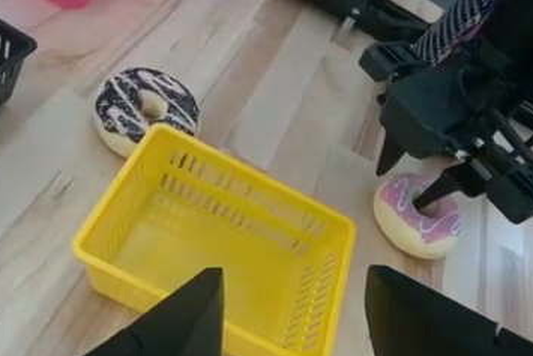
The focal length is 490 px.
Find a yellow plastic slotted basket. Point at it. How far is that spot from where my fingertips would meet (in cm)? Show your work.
Where the fingertips would meet: pixel (302, 288), depth: about 11.0 cm
Yellow plastic slotted basket: pixel (218, 253), depth: about 35.0 cm
Forward = object depth - fingertip depth = 35.0 - 11.0 = 24.0 cm
Right of the fingertips: about -3.8 cm
Down from the fingertips: about 1.7 cm
Distance = sqrt(forward^2 + right^2 + down^2) = sqrt(24.0^2 + (-3.8)^2 + 1.7^2) = 24.4 cm
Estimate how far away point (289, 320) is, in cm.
33.3
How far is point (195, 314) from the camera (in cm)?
7.9
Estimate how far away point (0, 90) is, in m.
0.330
